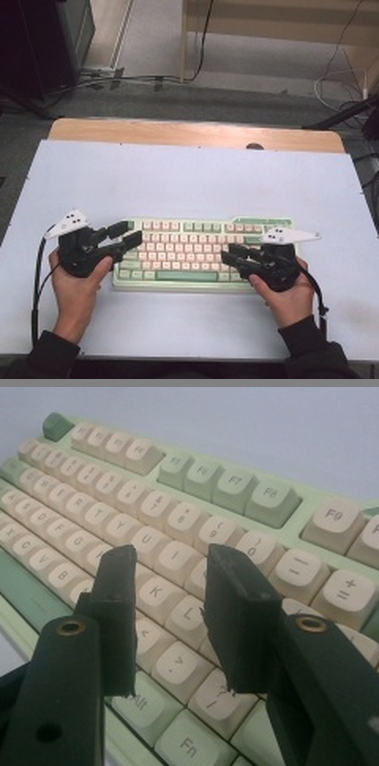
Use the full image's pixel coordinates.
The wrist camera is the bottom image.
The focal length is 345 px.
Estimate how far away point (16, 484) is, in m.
0.234
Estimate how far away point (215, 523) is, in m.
0.153
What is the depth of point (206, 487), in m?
0.168
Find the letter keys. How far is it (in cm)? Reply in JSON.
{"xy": [160, 594], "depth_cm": 14.5}
